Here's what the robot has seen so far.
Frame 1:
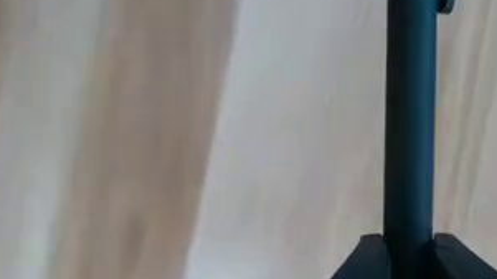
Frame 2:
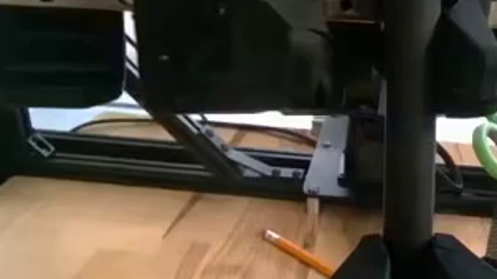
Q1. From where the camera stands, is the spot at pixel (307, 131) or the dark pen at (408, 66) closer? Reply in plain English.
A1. Depth-wise, of the spot at pixel (307, 131) and the dark pen at (408, 66), the nearer is the dark pen at (408, 66).

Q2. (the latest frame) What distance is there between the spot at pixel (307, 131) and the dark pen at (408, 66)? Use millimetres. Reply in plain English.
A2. The spot at pixel (307, 131) and the dark pen at (408, 66) sit about 579 mm from each other.

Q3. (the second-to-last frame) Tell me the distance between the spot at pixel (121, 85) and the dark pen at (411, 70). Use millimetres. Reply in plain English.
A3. The spot at pixel (121, 85) and the dark pen at (411, 70) sit about 114 mm from each other.

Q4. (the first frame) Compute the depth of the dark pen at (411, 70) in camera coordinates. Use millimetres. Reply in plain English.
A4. Along the camera's viewing axis, the dark pen at (411, 70) is 96 mm out.

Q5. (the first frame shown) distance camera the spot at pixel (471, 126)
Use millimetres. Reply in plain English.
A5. The camera is separated from the spot at pixel (471, 126) by 169 mm.

